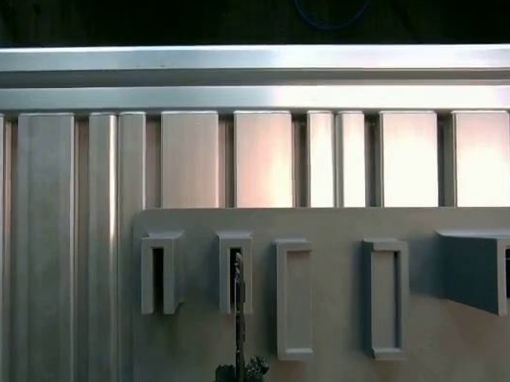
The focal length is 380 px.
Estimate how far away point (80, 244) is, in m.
0.206
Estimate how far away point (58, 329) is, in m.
0.205
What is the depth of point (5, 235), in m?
0.206
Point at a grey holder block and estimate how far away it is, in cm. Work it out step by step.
Position in the image: (387, 277)
Edges: (385, 239), (390, 359)
Apparent span = sqrt((390 - 385)**2 + (359 - 239)**2) = 120 px
Physical span ~ 5.9 cm
Distance = focal length * physical span / apparent span = 380 * 5.9 / 120 = 18.7 cm
